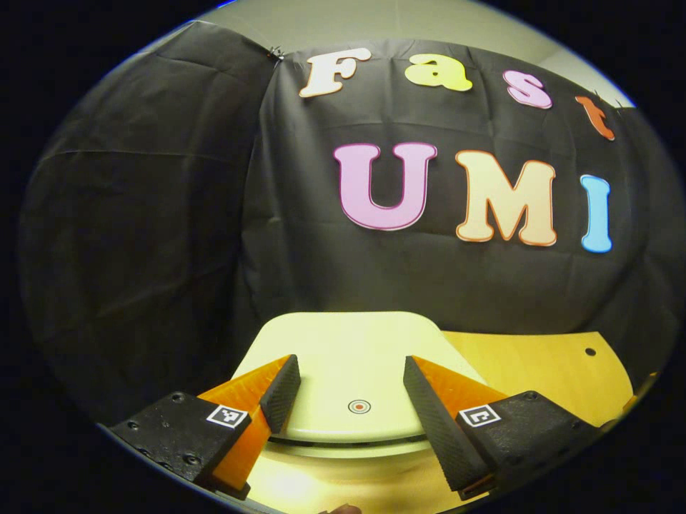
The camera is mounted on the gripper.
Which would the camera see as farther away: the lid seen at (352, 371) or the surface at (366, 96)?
the surface at (366, 96)

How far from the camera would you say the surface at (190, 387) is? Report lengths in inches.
18.6 in

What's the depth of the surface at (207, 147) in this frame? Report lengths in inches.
19.2 in

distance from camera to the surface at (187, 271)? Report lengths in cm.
52.0 cm

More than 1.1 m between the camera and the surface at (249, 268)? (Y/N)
N

